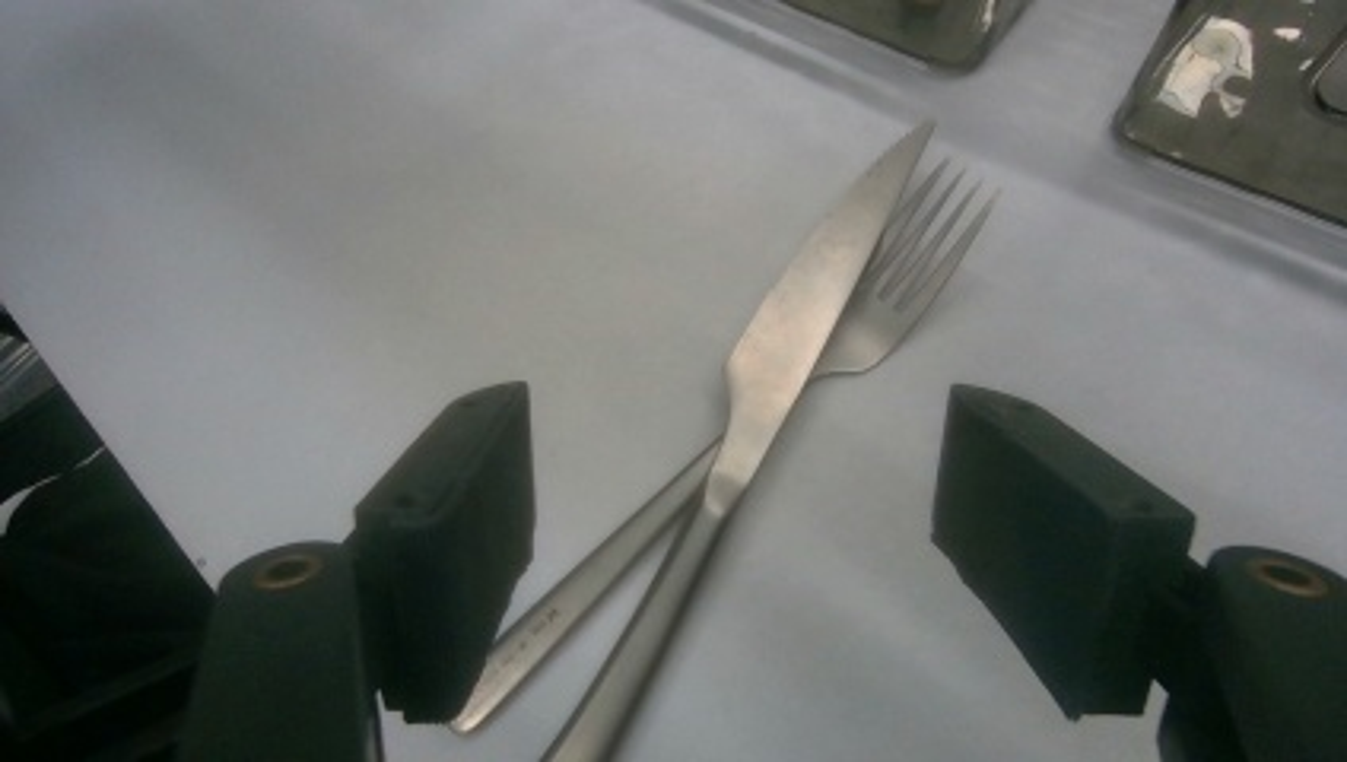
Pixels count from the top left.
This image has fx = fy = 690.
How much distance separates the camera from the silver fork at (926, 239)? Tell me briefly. Close to 19.7 centimeters.
